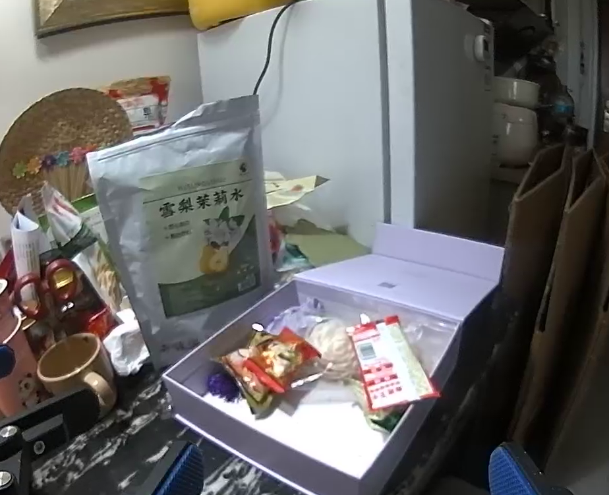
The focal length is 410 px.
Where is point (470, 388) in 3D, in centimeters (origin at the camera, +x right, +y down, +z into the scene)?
(17.6, 14.6, 38.6)

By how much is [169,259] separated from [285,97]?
0.43 metres

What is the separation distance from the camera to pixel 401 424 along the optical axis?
28.1 centimetres

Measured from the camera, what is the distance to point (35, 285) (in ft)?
1.15

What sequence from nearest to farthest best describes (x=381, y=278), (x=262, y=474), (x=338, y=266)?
(x=262, y=474), (x=381, y=278), (x=338, y=266)

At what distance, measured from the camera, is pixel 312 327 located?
0.46m

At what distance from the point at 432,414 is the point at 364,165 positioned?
0.43 metres

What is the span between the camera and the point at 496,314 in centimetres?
49.9

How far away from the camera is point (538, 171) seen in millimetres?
786

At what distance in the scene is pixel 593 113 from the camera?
2344 millimetres

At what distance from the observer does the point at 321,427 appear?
352 mm

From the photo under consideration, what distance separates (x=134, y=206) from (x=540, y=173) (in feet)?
2.65

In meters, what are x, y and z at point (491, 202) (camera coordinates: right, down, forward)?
(0.582, -0.164, 1.191)

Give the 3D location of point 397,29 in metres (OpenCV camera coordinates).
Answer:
(0.127, -0.334, 0.539)

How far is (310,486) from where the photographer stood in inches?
11.16

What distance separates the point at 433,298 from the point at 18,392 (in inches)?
19.05

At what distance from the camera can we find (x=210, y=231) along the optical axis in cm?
44.3

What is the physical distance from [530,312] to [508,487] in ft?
2.27

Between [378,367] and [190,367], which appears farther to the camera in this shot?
[190,367]

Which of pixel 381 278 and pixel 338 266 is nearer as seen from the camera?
pixel 381 278

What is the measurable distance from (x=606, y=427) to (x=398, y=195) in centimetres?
117.7

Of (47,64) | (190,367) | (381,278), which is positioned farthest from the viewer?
(47,64)

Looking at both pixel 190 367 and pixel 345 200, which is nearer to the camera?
pixel 190 367
